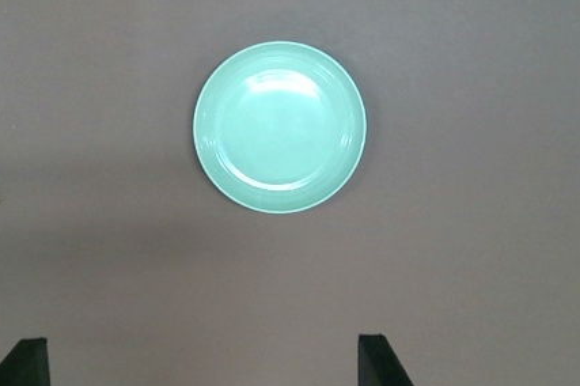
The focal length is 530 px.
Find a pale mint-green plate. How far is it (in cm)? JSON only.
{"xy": [279, 121], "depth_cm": 62.3}
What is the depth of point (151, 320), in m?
0.656
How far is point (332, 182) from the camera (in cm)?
61.4
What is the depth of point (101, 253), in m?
0.648
